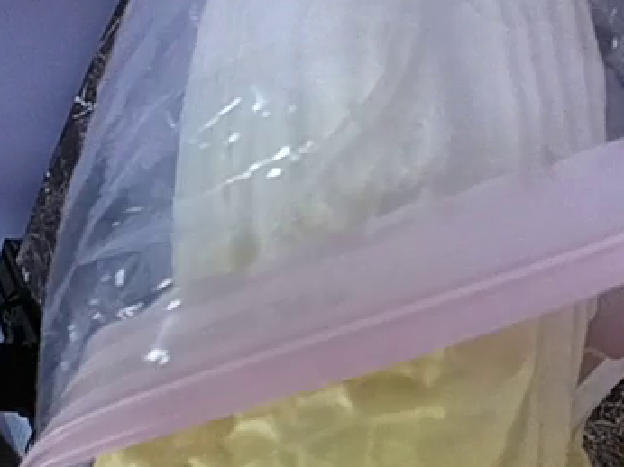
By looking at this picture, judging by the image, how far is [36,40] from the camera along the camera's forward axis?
1.940 feet

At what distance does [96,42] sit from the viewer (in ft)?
2.069

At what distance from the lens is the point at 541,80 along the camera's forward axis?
0.076 meters

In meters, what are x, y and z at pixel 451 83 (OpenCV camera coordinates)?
(0.017, -0.019, 0.073)

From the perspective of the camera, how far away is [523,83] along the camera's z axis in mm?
75

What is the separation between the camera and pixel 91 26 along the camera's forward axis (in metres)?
0.618

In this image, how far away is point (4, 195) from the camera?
655 mm

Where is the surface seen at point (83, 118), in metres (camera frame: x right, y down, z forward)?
(-0.224, -0.115, 0.574)

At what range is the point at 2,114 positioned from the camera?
60.9cm

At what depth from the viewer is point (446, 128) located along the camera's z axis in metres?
0.072

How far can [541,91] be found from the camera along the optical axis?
0.248ft
